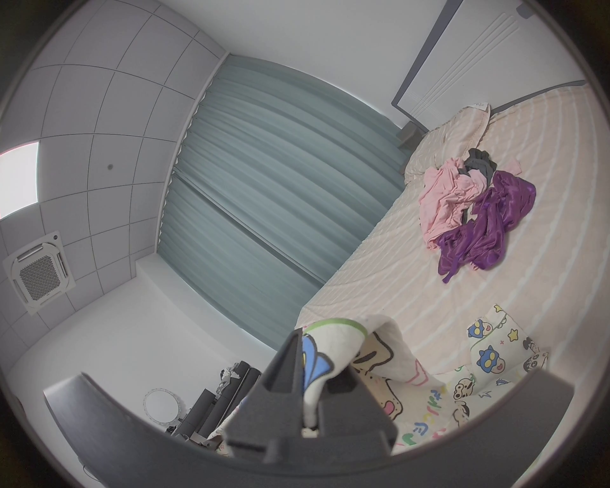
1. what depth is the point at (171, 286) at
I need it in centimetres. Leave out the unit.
218.1
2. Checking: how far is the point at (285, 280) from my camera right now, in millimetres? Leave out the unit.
1892
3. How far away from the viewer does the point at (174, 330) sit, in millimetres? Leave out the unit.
1973
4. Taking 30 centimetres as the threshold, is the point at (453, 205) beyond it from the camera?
yes
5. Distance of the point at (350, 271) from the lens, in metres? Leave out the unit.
1.110
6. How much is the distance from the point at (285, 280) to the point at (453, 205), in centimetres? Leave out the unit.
172.5
